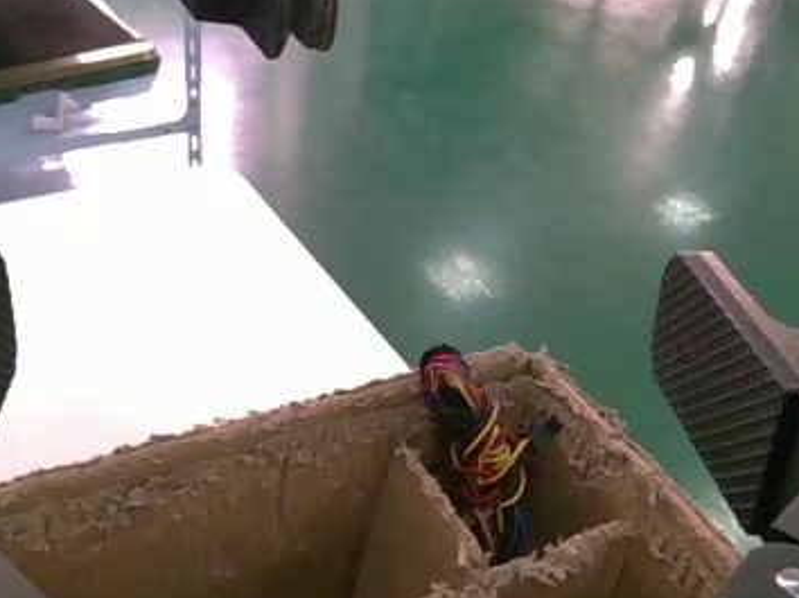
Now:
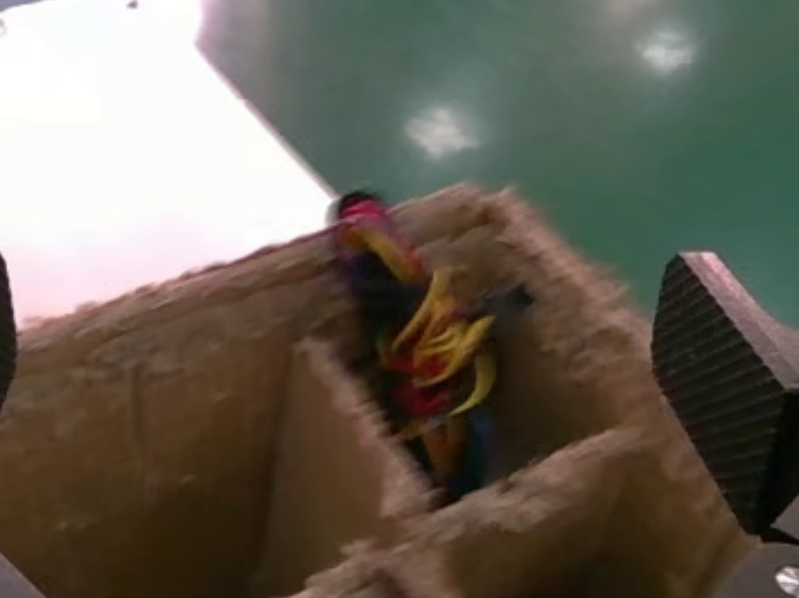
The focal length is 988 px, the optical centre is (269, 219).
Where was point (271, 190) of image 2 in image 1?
[335, 331]
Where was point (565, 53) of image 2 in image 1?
[587, 213]
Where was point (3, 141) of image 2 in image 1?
[109, 274]
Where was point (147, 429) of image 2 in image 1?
[284, 504]
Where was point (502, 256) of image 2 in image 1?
[539, 395]
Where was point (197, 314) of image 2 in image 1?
[328, 423]
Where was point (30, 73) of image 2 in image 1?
[130, 217]
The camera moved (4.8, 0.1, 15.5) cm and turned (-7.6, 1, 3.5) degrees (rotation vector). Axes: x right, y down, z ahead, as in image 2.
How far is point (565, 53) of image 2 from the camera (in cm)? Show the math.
In image 1: (587, 213)
Lens distortion: small
Corrected for the turn = (587, 213) rotated by (7.6, -1, -3.5) degrees = (566, 62)
Parallax in y = 62 - 53 = 9 px, too small to triangulate
Estimated depth: about 233.7 cm
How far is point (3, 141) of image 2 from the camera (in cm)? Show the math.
In image 1: (109, 274)
Lens distortion: small
Corrected for the turn = (109, 274) rotated by (7.6, -1, -3.5) degrees = (91, 153)
Parallax in x = 91 - 3 = 88 px
Pixels from centre = 91 - 269 = -178 px
Depth = (focal length * move right - pixels from centre * move ahead) / parallax = (988 * 4.8 - (-178) * 15.5) / 88 = (4742.4 - (-2759)) / 88 = 7501.4 / 88 = 85.2 cm
